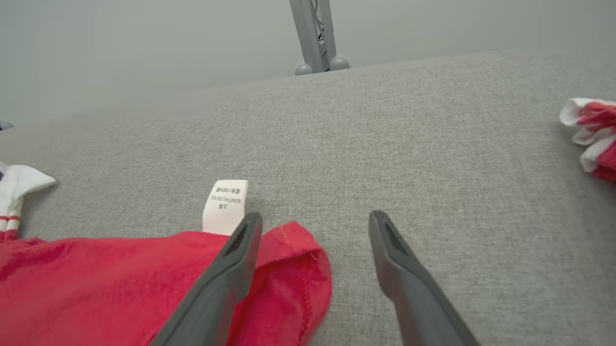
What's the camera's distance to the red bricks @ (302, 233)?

not in frame

Where in the image can you see a plain pale grey wall?

(129, 34)

Judging from the image, how far is the grey metal post @ (313, 23) from pixel (60, 142)?

438 mm

